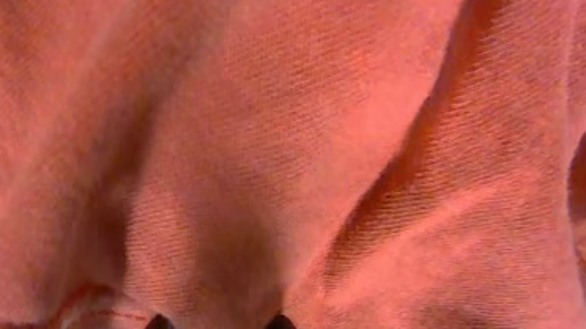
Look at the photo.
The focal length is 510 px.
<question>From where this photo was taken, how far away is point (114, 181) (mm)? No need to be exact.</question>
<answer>approx. 72 mm</answer>
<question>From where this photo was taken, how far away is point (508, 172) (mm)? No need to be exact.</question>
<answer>approx. 79 mm</answer>
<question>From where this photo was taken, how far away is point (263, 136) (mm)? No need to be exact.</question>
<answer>approx. 71 mm</answer>
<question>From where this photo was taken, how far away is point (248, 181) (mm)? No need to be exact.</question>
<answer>approx. 74 mm</answer>
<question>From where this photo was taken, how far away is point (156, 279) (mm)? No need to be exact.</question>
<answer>approx. 78 mm</answer>
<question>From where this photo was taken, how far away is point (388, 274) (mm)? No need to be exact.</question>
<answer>approx. 90 mm</answer>
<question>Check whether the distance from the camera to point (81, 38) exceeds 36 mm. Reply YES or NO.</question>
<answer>YES</answer>
